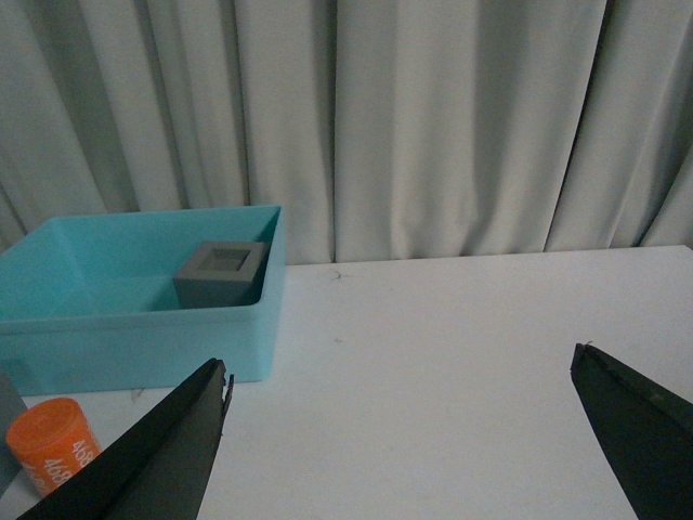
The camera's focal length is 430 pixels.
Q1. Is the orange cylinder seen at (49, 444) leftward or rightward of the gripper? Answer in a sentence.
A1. With respect to the fingers, the orange cylinder seen at (49, 444) is located on the left.

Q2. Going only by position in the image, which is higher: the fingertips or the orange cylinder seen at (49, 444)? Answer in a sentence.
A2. The fingertips are higher in the image.

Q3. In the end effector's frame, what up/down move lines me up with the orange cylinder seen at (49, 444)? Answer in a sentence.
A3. The TCP, moving up or down in gripper coordinates to center on the orange cylinder seen at (49, 444), needs to go 189 mm down.

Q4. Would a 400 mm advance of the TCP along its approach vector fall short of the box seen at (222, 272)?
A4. Nope.

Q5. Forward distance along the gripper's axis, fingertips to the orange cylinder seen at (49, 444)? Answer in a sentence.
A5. The axial distance from the jaws to the orange cylinder seen at (49, 444) is 120 mm.

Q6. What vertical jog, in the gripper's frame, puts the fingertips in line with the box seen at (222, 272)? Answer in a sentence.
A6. The TCP, moving up or down in the gripper's frame to center on the box seen at (222, 272), needs to go 177 mm down.

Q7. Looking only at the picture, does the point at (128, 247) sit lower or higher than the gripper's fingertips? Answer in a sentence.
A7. The point at (128, 247) is higher in the picture.

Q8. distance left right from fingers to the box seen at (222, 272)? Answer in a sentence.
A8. Measured sideways from the fingers, the position of the box seen at (222, 272) is 147 mm left.

